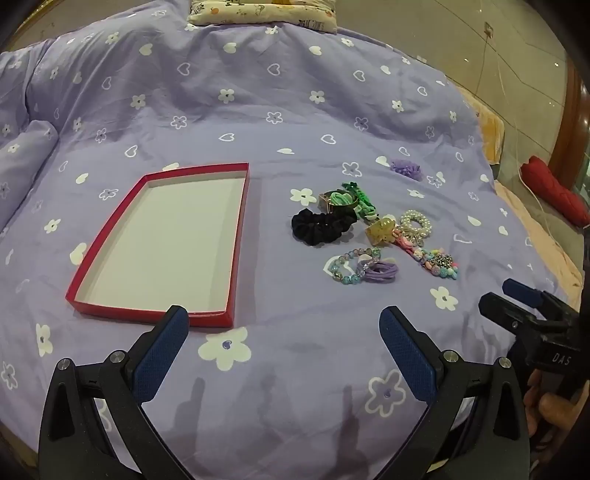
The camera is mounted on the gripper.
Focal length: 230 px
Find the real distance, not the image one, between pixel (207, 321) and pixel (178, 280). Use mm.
77
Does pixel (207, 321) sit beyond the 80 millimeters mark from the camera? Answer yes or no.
Yes
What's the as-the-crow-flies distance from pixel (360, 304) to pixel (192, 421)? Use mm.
185
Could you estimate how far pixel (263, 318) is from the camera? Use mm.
202
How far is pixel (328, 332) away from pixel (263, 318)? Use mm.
61
